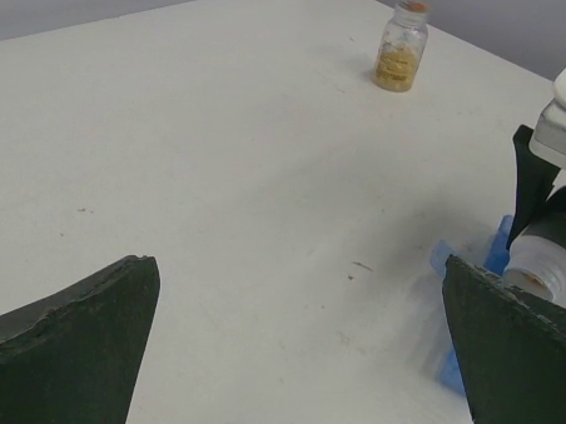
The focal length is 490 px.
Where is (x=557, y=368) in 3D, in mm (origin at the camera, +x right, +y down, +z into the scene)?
(46, 26, 81)

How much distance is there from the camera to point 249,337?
0.316m

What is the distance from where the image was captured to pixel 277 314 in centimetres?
33.0

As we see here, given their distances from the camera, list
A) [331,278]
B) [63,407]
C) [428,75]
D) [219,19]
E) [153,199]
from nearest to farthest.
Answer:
1. [63,407]
2. [331,278]
3. [153,199]
4. [428,75]
5. [219,19]

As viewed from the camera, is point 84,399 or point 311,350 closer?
point 84,399

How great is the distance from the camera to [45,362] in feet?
0.287

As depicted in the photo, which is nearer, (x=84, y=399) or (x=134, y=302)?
(x=84, y=399)

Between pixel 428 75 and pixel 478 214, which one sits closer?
pixel 478 214

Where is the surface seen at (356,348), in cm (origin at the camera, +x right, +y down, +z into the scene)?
(4.8, 8.9, 31.9)

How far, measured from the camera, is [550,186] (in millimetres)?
317

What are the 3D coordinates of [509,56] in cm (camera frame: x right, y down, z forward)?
(34.3, -23.5, 72.8)

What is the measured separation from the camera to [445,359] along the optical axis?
31.6 centimetres

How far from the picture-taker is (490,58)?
0.693 metres

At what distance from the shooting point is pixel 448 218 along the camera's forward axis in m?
0.425

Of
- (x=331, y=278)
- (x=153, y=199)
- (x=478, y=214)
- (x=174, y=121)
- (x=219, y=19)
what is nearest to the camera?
(x=331, y=278)

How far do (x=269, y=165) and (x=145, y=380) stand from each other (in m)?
0.223

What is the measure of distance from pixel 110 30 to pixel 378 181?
386 mm

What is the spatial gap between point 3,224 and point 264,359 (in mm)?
215

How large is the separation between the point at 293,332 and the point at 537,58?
609mm

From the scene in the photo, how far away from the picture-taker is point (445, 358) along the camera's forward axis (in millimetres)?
317

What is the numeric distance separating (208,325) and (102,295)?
214 mm

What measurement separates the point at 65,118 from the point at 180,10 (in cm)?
29.1

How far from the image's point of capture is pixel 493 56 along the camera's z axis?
0.698 m
